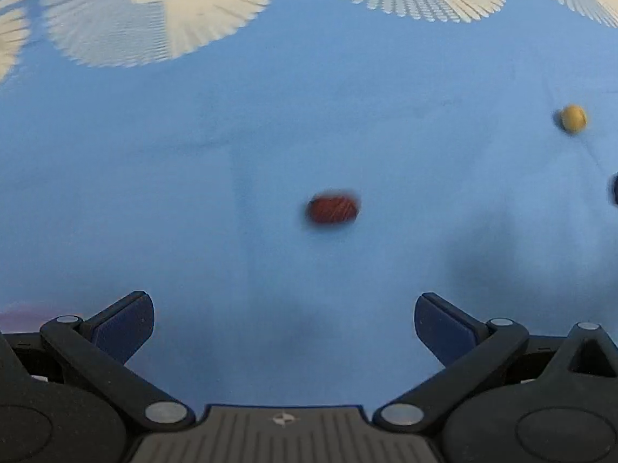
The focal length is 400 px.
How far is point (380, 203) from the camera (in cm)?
26.9
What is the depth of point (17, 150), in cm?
30.4
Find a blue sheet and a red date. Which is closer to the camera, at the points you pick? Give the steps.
Blue sheet: at (191, 141), depth: about 30.1 cm
Red date: at (334, 209), depth: about 25.4 cm
Depths: 25.4 < 30.1
Closer to the camera: red date
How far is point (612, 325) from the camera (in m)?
0.206
